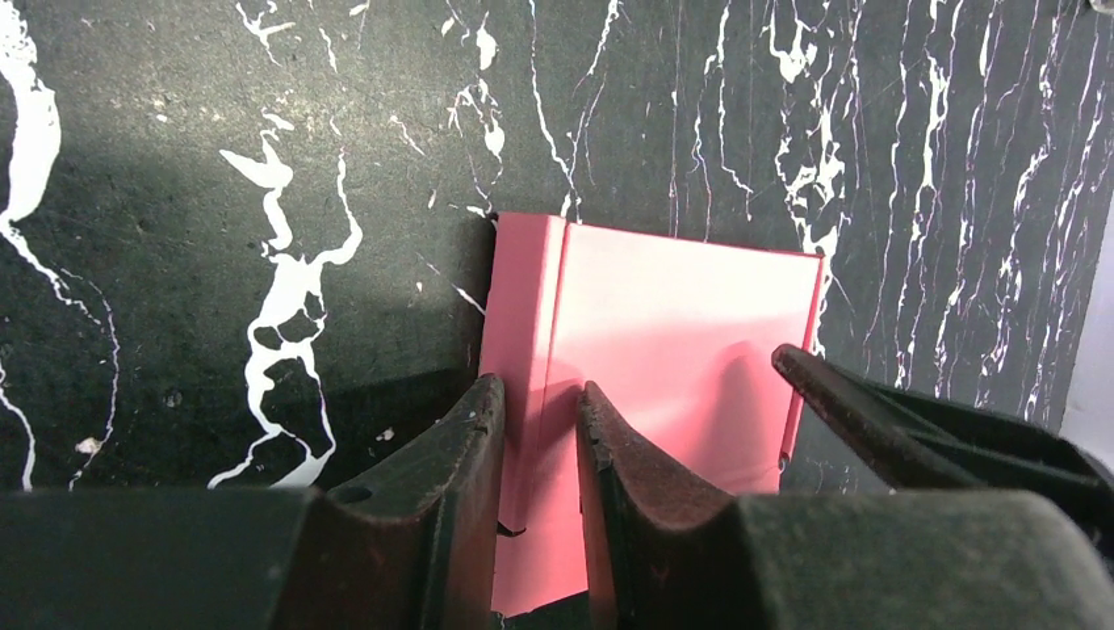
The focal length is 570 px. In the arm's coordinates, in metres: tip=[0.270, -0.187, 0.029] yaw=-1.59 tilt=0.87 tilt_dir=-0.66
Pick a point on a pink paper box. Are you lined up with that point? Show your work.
Pink paper box: pixel (656, 315)
Spot straight below the gripper: (537, 388)
Offset right in the image ~ 0.035 m
Offset up in the image ~ 0.017 m
Image right, in the arm's axes = (cos(yaw), sin(yaw)) = (cos(-1.59), sin(-1.59)) = (-0.019, -1.000)
Image up, in the arm's axes = (-sin(yaw), cos(yaw)) = (1.000, -0.019)
Move = offset right * image right + offset up * image up = 0.035 * (-0.019, -1.000) + 0.017 * (1.000, -0.019) = (0.016, -0.035) m
Target = tip + move = (0.270, -0.187) + (0.016, -0.035) = (0.286, -0.222) m
Length of the move = sqrt(0.016**2 + (-0.035)**2) = 0.038 m
Lined up (within 0.02 m)? 0.038 >= 0.02, so no
